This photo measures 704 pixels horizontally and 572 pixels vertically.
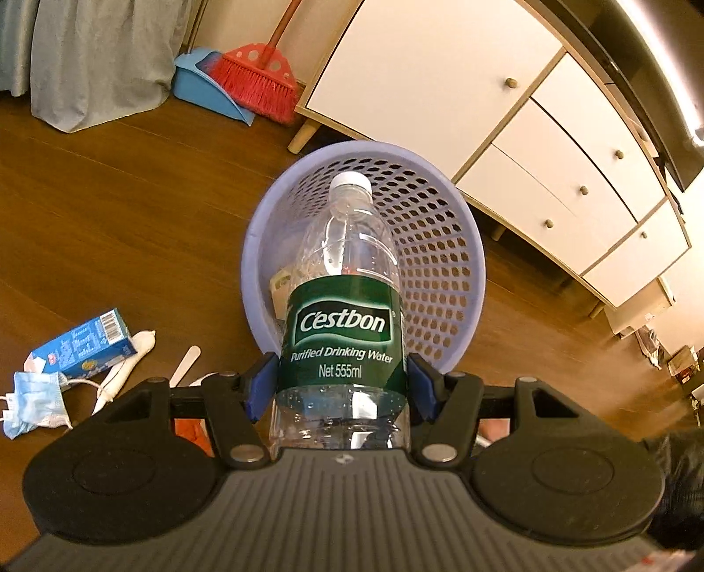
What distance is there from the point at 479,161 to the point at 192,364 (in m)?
0.69

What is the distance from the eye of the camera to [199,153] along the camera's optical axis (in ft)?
1.92

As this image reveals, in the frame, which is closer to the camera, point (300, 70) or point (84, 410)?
point (84, 410)

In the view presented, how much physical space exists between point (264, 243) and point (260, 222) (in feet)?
0.06

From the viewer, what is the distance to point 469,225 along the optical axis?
12.47 inches

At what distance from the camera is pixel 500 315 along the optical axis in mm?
756

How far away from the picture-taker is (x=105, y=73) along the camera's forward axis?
433 mm

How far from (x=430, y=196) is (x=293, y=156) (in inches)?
19.44

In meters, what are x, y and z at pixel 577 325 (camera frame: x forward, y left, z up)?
(1.009, -0.872, -0.170)

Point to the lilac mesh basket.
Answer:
(445, 246)

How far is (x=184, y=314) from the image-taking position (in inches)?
15.41

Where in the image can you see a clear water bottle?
[347, 317]

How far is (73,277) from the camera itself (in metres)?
0.33

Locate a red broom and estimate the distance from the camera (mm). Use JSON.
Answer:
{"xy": [260, 79], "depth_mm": 706}

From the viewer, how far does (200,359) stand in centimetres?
36.9

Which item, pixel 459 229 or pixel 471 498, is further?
pixel 459 229

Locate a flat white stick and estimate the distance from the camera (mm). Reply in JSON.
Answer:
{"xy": [185, 365], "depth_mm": 351}

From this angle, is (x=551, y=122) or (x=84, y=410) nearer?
(x=84, y=410)

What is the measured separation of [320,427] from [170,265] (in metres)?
0.41

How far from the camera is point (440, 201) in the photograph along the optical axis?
12.72 inches

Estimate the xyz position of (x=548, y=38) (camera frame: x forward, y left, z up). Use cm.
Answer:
(41.9, -39.9, 47.4)
